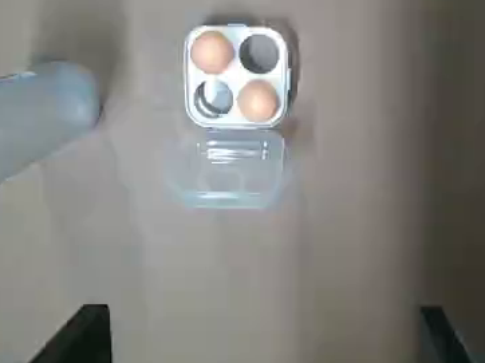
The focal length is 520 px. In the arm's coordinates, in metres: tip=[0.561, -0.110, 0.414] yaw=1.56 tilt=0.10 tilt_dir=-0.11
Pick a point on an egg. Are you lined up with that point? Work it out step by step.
Egg: pixel (212, 52)
Spot straight below the gripper: (296, 108)
Gap right in the picture: about -0.079 m
Gap up in the picture: about 0.061 m
Picture right, in the arm's axes = (cos(yaw), sin(yaw)) = (cos(1.56), sin(1.56)) = (0.011, 1.000)
Picture up, in the arm's axes = (-sin(yaw), cos(yaw)) = (-1.000, 0.011)
Move = gap right * picture right + gap up * picture up = -0.079 * (0.011, 1.000) + 0.061 * (-1.000, 0.011) = (-0.062, -0.078) m
Target = tip + move = (0.561, -0.110) + (-0.062, -0.078) = (0.499, -0.188) m
Length of the move = sqrt((-0.062)^2 + (-0.078)^2) = 0.100 m
Lined up (within 0.02 m)? 0.100 >= 0.02, so no
